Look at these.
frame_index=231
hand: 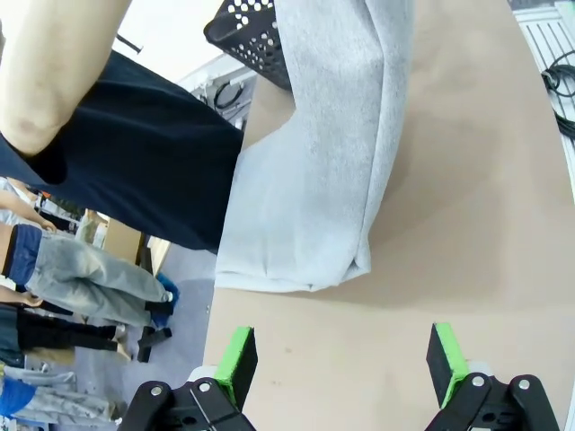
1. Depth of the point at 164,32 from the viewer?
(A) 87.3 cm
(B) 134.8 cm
B
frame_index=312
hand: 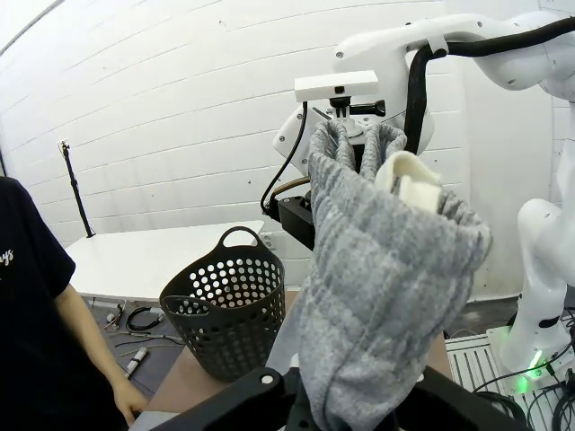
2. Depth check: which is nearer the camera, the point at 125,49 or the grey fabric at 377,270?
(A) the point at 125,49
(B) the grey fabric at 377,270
B
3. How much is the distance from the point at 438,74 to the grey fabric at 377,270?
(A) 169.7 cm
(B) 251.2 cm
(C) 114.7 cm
A
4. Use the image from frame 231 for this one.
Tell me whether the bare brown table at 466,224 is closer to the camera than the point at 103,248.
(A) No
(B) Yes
B
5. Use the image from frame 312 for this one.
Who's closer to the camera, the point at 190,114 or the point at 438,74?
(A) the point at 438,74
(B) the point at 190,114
A
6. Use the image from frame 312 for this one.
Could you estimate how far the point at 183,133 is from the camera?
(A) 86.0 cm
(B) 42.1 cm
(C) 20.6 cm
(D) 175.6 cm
D
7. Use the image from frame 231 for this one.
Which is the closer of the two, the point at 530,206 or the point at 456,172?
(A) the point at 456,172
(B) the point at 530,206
B
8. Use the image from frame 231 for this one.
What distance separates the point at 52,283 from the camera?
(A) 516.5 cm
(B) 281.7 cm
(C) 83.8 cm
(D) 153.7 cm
D
